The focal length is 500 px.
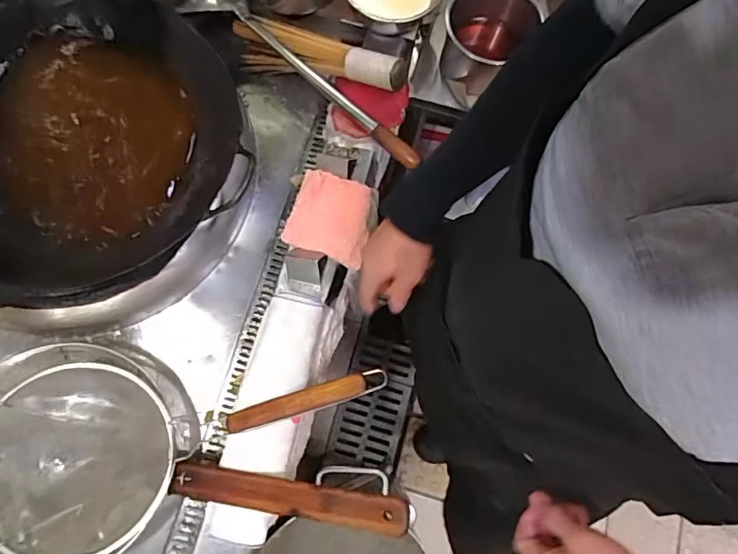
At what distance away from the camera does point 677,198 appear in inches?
8.82

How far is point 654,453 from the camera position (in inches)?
10.51

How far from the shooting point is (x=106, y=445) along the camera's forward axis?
0.693 meters

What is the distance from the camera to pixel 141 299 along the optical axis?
0.733 meters

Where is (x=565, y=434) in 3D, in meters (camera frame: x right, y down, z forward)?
(0.133, 0.106, 0.349)

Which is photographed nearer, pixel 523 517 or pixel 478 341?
pixel 478 341

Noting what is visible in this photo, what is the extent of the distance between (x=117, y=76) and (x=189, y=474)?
1.935 feet

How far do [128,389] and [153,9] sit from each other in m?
0.554

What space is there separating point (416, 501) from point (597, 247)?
132.1cm

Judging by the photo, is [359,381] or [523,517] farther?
[359,381]

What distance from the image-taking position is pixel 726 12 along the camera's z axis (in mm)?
212

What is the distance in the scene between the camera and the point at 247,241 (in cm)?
84.9

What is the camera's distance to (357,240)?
2.446 ft

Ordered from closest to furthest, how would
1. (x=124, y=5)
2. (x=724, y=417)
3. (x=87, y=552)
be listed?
(x=724, y=417)
(x=87, y=552)
(x=124, y=5)

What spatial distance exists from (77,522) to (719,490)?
70.4 centimetres

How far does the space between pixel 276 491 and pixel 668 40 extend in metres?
0.599

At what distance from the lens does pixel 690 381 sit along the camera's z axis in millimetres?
236

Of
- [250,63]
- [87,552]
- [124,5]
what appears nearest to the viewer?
[87,552]

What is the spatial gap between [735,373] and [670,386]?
3.1cm

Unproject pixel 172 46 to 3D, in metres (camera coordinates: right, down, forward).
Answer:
(-0.306, -0.359, 0.758)

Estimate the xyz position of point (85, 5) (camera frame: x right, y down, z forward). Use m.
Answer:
(-0.408, -0.391, 0.696)

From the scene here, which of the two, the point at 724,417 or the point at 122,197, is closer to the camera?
the point at 724,417

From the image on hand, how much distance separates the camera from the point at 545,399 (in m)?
0.358
